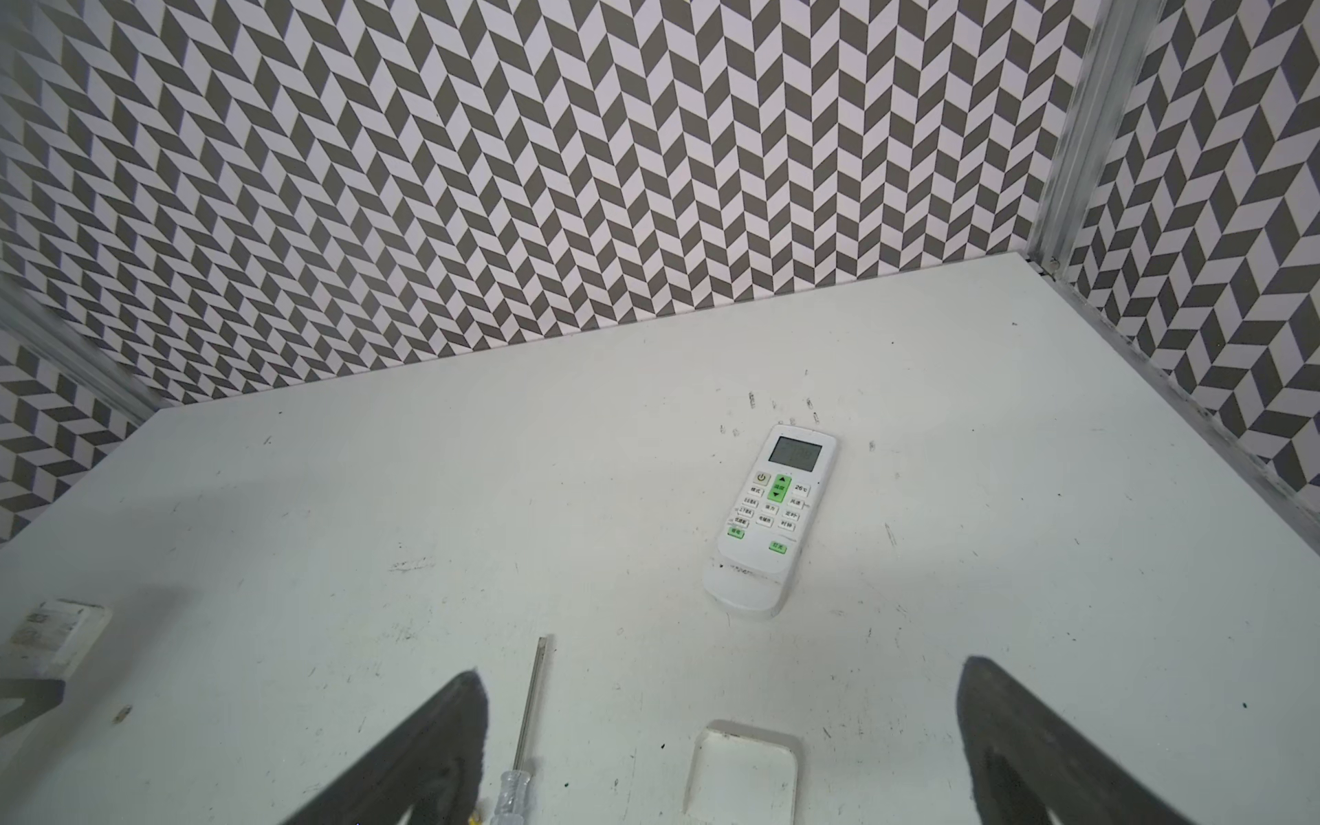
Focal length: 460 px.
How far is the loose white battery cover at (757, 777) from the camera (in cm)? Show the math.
Actual span: about 5.5 cm
Edges: (690, 769), (798, 782)
Span in pixels = sqrt((798 - 690)^2 + (782 - 769)^2) = 109 px
Depth = focal length * actual span / span in pixels = 460 * 5.5 / 109 = 23.2 cm
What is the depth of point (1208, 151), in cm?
33.6
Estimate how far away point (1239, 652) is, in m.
0.231
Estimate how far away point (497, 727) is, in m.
0.274
